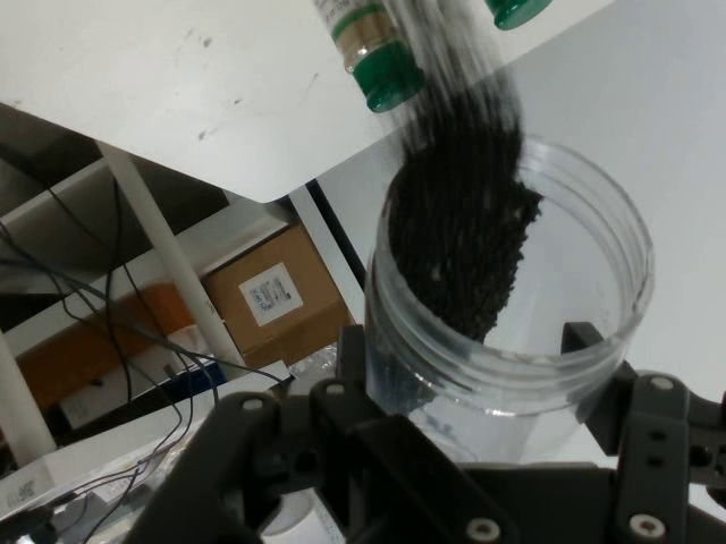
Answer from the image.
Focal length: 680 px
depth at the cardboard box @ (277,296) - 1.323 m.
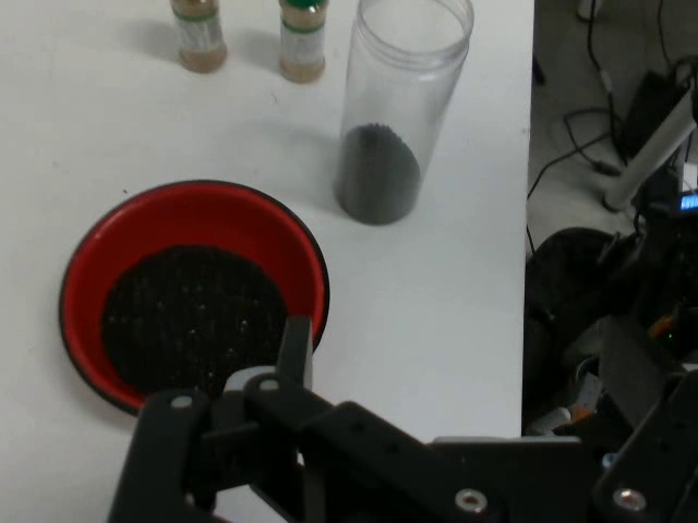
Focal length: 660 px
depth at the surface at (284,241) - 0.425 m.
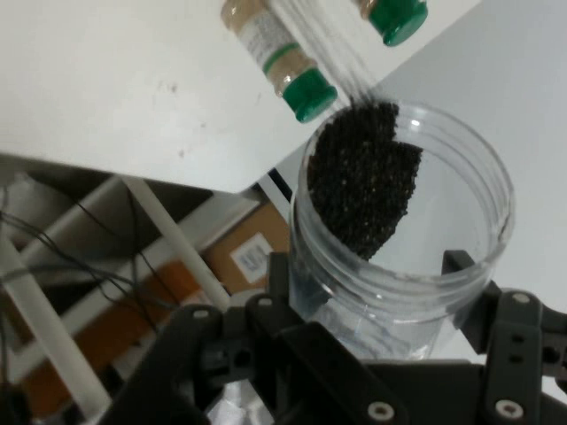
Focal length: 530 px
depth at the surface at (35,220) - 1.422 m.
